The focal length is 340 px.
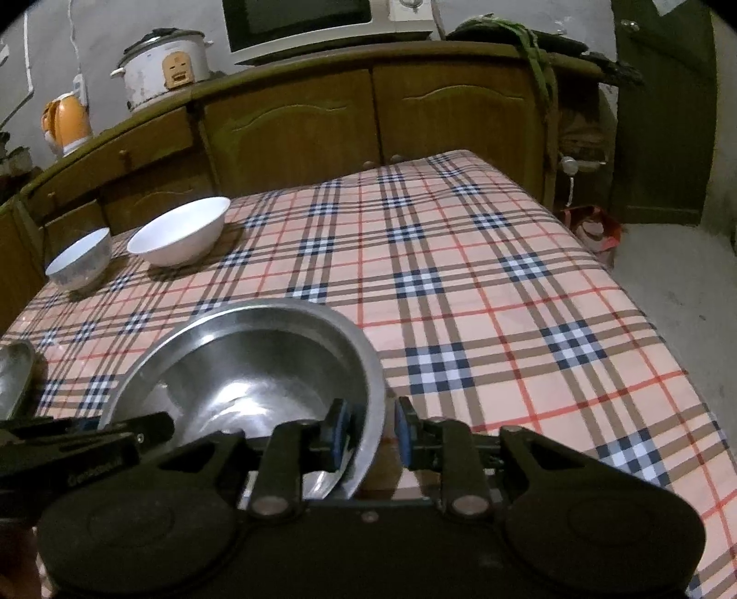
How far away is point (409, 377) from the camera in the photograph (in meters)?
0.22

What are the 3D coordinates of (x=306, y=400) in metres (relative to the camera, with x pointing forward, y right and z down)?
(0.191, -0.037, 0.044)

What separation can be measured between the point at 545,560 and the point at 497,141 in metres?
0.77

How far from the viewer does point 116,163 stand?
0.61 meters

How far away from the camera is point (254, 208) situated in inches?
19.85

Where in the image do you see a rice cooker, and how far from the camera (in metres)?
(164, 65), 0.600 metres

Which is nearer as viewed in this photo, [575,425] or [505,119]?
[575,425]

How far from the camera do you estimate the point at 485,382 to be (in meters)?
0.21

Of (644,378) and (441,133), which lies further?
(441,133)

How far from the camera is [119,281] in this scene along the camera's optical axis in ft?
1.32

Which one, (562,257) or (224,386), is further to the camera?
(562,257)

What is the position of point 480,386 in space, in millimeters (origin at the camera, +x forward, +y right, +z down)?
(205, 69, 39)

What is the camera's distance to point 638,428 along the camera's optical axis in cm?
15.3

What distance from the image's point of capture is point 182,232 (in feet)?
1.41

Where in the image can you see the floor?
(668, 277)

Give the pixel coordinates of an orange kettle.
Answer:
(67, 122)

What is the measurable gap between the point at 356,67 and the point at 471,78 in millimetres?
234

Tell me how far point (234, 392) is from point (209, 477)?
0.489 feet

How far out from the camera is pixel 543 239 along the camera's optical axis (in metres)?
0.32

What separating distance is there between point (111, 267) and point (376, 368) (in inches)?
21.45
